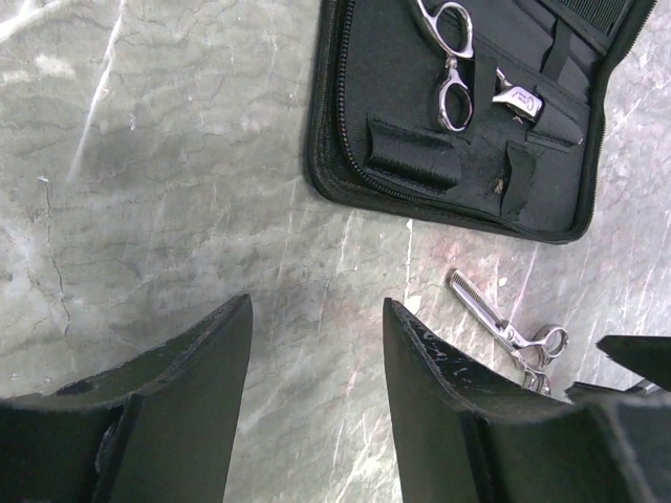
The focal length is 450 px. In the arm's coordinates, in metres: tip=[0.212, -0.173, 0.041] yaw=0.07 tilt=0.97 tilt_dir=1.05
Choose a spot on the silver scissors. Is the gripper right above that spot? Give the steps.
Silver scissors: pixel (547, 343)
Spot straight below the gripper: (267, 291)
Offset right in the picture ≈ 0.227 m
Offset up in the picture ≈ -0.067 m
Picture right, in the arm's axes = (cos(yaw), sin(yaw)) = (cos(0.07), sin(0.07)) = (0.998, 0.070)
Picture up, in the arm's axes = (-sin(yaw), cos(yaw)) = (-0.070, 0.998)
Move = offset right * picture right + offset up * picture up = 0.227 * (0.998, 0.070) + (-0.067) * (-0.070, 0.998) = (0.231, -0.051) m
New position = tip + move = (0.212, -0.173) + (0.231, -0.051) = (0.443, -0.224) m
Length of the move = sqrt(0.231^2 + (-0.051)^2) = 0.237 m
Lined up (within 0.02 m)? 0.237 >= 0.02, so no
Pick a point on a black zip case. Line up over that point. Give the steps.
Black zip case: pixel (498, 177)
Spot straight below the gripper: (267, 291)
Offset right in the picture ≈ 0.131 m
Offset up in the picture ≈ 0.047 m
Picture right, in the arm's axes = (cos(yaw), sin(yaw)) = (cos(0.07), sin(0.07)) = (0.998, 0.070)
Picture up, in the arm's axes = (-sin(yaw), cos(yaw)) = (-0.070, 0.998)
Move = offset right * picture right + offset up * picture up = 0.131 * (0.998, 0.070) + 0.047 * (-0.070, 0.998) = (0.127, 0.056) m
New position = tip + move = (0.212, -0.173) + (0.127, 0.056) = (0.339, -0.117) m
Length of the move = sqrt(0.127^2 + 0.056^2) = 0.139 m
Lined up to begin with (within 0.02 m)? 0.139 >= 0.02, so no
